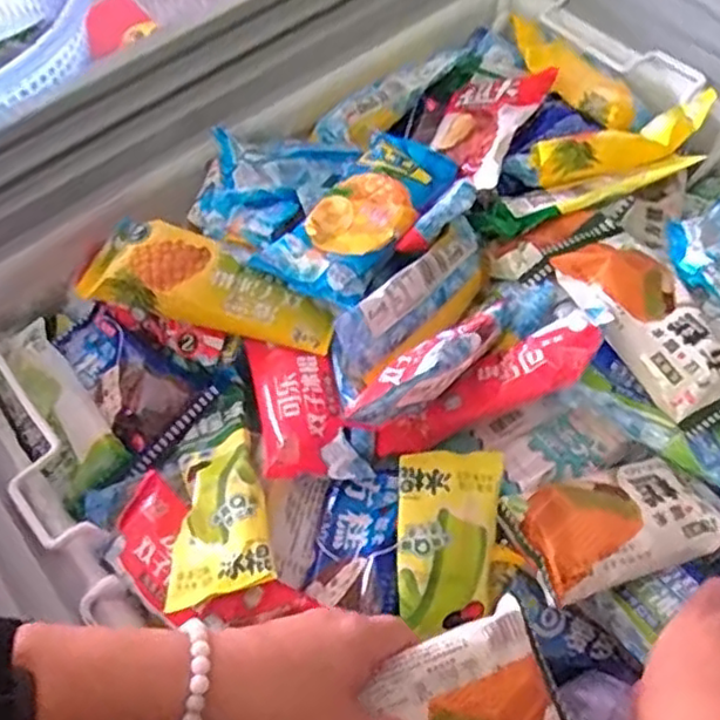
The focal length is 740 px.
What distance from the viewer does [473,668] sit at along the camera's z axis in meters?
0.383

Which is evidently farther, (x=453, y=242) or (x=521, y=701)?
(x=453, y=242)

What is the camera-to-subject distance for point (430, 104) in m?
0.747

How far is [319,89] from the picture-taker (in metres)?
0.748

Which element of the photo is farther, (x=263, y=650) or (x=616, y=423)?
(x=616, y=423)

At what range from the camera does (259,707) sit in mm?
315

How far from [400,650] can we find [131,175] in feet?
1.599

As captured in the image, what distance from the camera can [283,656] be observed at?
0.329m

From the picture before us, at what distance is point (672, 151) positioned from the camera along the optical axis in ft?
2.089

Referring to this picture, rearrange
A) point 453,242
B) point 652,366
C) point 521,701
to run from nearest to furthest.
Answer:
point 521,701 < point 652,366 < point 453,242

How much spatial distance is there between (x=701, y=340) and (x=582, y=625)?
0.708ft

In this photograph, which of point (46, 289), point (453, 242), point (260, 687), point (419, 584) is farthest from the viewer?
point (46, 289)

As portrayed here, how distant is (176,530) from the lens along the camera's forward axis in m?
0.505

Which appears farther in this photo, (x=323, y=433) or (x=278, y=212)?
(x=278, y=212)

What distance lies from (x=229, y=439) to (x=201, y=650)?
0.235 m

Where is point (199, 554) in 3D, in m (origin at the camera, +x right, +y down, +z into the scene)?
(-0.102, 0.124, 0.475)

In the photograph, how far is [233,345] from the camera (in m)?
0.594

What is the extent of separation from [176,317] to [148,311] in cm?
2.7

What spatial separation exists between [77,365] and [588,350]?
16.03 inches

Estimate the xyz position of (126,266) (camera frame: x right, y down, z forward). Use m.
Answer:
(-0.179, -0.071, 0.580)

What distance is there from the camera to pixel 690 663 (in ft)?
1.215

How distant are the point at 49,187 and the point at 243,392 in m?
0.253

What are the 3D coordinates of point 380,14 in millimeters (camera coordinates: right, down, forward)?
(21, -348, 759)
